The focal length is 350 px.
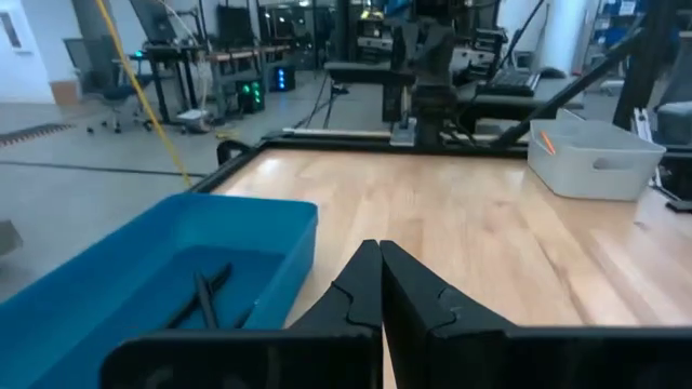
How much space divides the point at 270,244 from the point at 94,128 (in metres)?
5.226

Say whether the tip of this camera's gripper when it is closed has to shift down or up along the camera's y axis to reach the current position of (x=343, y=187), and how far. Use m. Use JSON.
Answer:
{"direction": "up", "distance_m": 0.036}

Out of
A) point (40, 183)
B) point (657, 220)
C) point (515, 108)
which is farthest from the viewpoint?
point (40, 183)

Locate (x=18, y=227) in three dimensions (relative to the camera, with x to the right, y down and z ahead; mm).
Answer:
(-2135, 194, 2241)

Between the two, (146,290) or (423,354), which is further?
(146,290)

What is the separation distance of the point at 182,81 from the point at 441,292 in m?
5.235

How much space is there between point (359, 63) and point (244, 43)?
15.139ft

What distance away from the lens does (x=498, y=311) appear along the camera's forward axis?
0.333 metres

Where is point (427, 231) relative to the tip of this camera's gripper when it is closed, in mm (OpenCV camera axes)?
(95, 27, 357)

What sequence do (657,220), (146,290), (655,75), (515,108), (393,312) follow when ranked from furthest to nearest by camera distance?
(515,108) → (655,75) → (657,220) → (146,290) → (393,312)

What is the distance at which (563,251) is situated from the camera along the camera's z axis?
419 millimetres

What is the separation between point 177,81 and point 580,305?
16.850 feet

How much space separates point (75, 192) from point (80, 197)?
0.115m

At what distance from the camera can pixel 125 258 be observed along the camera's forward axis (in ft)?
1.154

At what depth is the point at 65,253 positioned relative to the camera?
197.5cm

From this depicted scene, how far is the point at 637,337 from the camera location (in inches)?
1.38

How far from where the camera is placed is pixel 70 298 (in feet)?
0.972

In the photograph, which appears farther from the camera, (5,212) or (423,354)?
(5,212)

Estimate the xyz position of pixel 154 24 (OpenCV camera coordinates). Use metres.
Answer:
(-2.112, -1.881, 3.757)

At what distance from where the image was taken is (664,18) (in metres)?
0.578

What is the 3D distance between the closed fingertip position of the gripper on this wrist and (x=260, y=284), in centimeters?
29.4

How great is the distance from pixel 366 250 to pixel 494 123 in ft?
3.367

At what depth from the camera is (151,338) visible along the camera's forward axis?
3.5 centimetres

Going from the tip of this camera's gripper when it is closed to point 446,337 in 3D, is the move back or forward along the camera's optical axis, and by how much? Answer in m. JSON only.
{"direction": "back", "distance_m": 0.055}

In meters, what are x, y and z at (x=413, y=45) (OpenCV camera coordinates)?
(0.078, -0.182, 0.419)

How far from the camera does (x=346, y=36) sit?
46.57 inches

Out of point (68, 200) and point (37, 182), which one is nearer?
point (68, 200)
